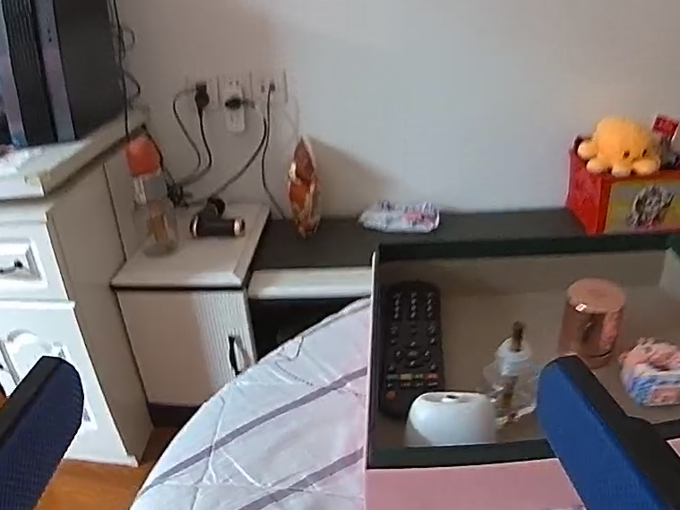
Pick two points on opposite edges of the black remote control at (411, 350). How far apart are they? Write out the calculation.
True size ≈ 4.6 cm
Edges: (381, 350), (443, 350)
Size in the image = 443 - 381 = 62 px
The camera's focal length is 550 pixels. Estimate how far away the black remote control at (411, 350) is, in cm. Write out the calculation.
Depth = focal length × true size / size in the image = 550 × 4.6 / 62 = 40.8 cm
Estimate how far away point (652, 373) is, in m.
0.307
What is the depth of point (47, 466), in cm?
8.6
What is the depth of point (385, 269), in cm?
46.5
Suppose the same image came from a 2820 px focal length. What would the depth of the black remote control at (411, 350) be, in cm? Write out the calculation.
Depth = focal length × true size / size in the image = 2820 × 4.6 / 62 = 209.2 cm
